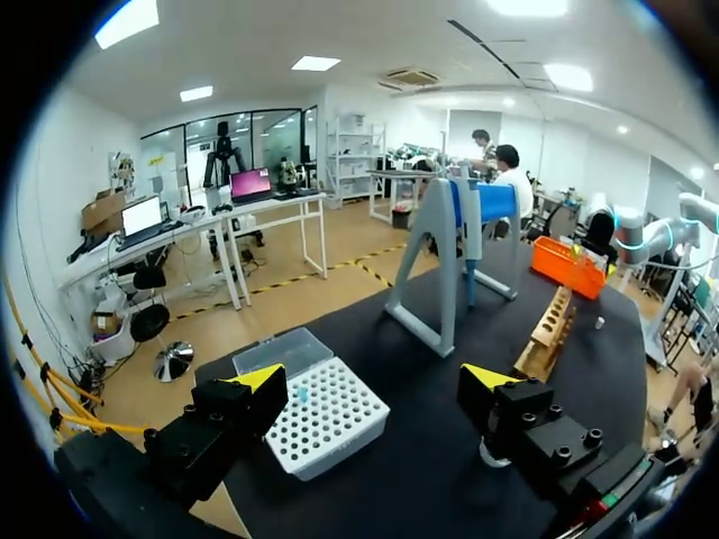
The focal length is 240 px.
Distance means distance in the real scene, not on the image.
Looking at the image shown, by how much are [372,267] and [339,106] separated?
152.49 inches

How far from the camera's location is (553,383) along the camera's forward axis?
301 mm

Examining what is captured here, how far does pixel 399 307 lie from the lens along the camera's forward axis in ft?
1.54

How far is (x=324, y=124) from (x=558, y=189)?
5049 millimetres

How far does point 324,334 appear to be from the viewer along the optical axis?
42.0cm

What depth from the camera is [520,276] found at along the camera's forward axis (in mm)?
622

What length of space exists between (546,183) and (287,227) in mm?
5181

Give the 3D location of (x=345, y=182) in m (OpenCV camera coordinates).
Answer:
(-0.502, -1.946, 4.412)

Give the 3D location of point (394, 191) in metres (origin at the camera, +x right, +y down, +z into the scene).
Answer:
(0.339, -1.268, 3.201)

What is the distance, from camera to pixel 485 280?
0.58 metres

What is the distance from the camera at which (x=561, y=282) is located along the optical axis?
1.967ft

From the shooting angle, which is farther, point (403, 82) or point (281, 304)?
point (403, 82)

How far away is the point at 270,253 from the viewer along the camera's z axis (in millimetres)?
2531

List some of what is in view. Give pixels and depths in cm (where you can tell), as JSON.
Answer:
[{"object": "tip box", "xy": [325, 414], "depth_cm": 22.1}, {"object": "orange tray", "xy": [569, 261], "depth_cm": 55.1}, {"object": "blue stand", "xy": [455, 247]}, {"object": "wooden rack", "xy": [549, 331], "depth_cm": 31.1}]

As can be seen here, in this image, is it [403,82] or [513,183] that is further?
[403,82]

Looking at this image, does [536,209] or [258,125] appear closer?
[536,209]

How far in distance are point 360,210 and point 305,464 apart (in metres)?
4.15

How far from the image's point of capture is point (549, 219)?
6.681 feet
